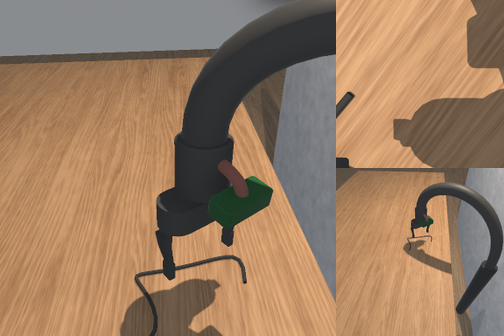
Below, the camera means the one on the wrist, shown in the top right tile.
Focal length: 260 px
Estimate depth: the surface at <488, 110>. Round it.
20cm
how far away is the surface at <410, 121> from the camera in this shot
Round it.
21cm
i need the depth for the surface at <438, 102>
Round it.
20cm
depth from camera for the surface at <428, 5>
Round it.
19cm
How far is the surface at <488, 110> to the surface at <438, 102>? Round it.
4cm
What depth would a depth sensor at the camera report for the surface at <338, 115>? Round it.
21cm
Determine the distance from the surface at <428, 5> to the surface at <362, 47>. Round it.
6cm
